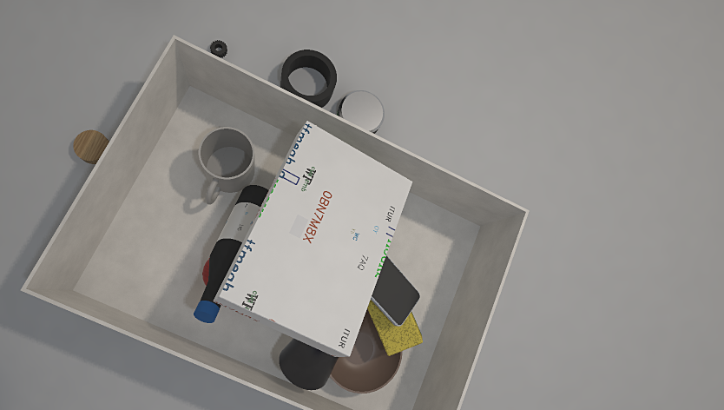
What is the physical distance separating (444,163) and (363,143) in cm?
22.4

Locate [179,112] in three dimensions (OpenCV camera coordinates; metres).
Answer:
(-0.319, -0.162, 0.874)

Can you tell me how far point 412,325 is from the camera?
797 millimetres

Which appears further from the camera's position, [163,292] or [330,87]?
[330,87]

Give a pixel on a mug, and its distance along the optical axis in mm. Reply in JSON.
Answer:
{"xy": [227, 161], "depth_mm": 872}

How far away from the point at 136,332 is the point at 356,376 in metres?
0.36

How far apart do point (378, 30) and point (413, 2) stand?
10.2cm

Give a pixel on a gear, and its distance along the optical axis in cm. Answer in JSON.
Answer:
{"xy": [219, 45], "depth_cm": 90.6}

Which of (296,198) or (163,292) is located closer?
(296,198)

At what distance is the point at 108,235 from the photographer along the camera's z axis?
2.676ft

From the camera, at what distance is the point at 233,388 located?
81.5 cm

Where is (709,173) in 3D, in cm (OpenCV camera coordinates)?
(75.3, -6.9, 108.5)

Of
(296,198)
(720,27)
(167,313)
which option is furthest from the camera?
(720,27)

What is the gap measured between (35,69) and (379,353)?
75.8 centimetres

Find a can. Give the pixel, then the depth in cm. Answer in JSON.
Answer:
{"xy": [362, 110], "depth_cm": 91.0}

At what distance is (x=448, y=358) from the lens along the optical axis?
2.687ft

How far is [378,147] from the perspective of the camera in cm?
79.1

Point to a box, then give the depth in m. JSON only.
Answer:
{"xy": [317, 243], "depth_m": 0.677}

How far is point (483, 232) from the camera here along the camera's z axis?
0.93 meters

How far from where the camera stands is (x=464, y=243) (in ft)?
3.08

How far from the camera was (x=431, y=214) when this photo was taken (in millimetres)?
936
